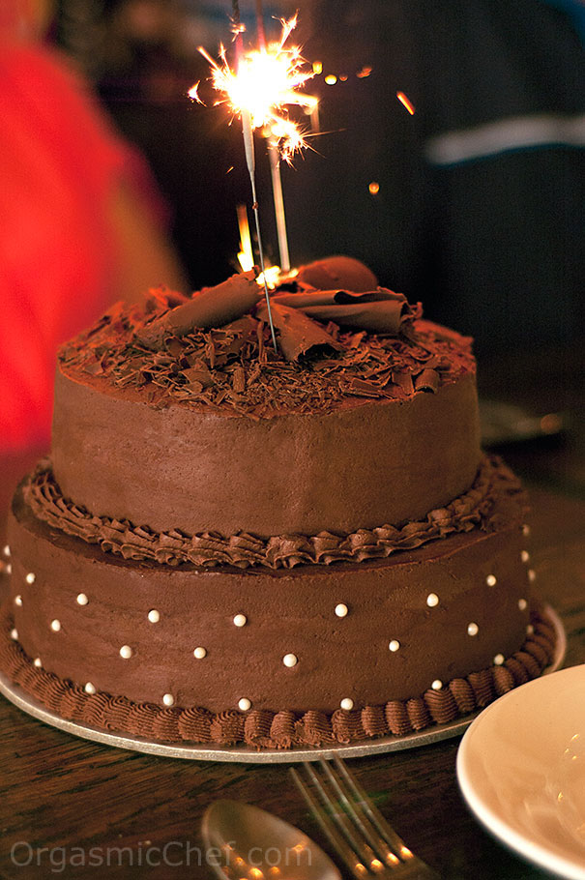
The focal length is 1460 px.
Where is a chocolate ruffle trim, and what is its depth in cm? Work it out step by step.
Position in the image: (275, 545)
Opposite edges: (39, 518), (518, 491)
Span in the image = sqrt((518 - 39)^2 + (518 - 491)^2) = 480 px
True span ≈ 22.0 cm
Distance from the camera = focal length * true span / span in the image = 1460 * 22.0 / 480 = 66.9 cm
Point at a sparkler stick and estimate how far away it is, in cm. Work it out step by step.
Position in the image: (278, 204)
Opposite edges: (269, 137), (286, 271)
Span in the image = sqrt((286 - 269)^2 + (271 - 137)^2) = 135 px
True span ≈ 7.1 cm
Distance from the camera = focal length * true span / span in the image = 1460 * 7.1 / 135 = 76.8 cm
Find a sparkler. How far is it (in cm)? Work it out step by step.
Position in the image: (267, 102)
Opposite edges: (257, 0), (288, 271)
Span in the image = sqrt((288 - 257)^2 + (271 - 0)^2) = 273 px
True span ≈ 12.9 cm
Distance from the camera = focal length * true span / span in the image = 1460 * 12.9 / 273 = 69.0 cm
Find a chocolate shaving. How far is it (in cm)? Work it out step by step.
Position in the image: (354, 308)
Opposite edges: (273, 299), (415, 315)
Span in the image = sqrt((415 - 273)^2 + (315 - 299)^2) = 143 px
True span ≈ 6.8 cm
Distance from the camera = focal length * true span / span in the image = 1460 * 6.8 / 143 = 69.4 cm
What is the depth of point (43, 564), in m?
0.70
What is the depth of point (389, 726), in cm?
66.5
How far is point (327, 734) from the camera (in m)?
0.66
